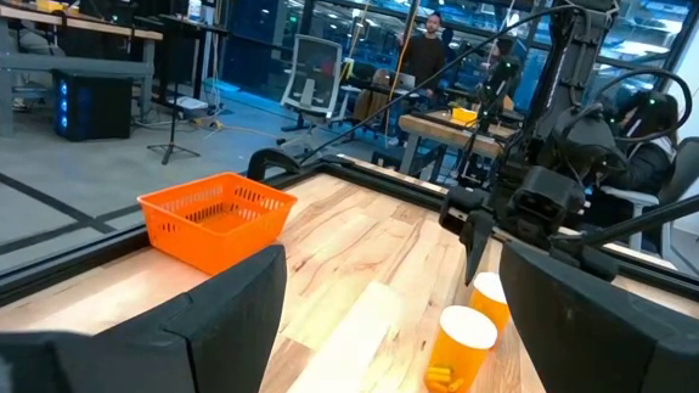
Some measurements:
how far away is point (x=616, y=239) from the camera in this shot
66.7 cm
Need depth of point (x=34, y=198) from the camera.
201.5 cm
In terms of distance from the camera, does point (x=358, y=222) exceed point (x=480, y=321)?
yep
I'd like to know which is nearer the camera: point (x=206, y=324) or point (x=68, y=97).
point (x=206, y=324)
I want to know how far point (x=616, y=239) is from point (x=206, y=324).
77.8 cm
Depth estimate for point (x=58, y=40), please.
278.0 cm
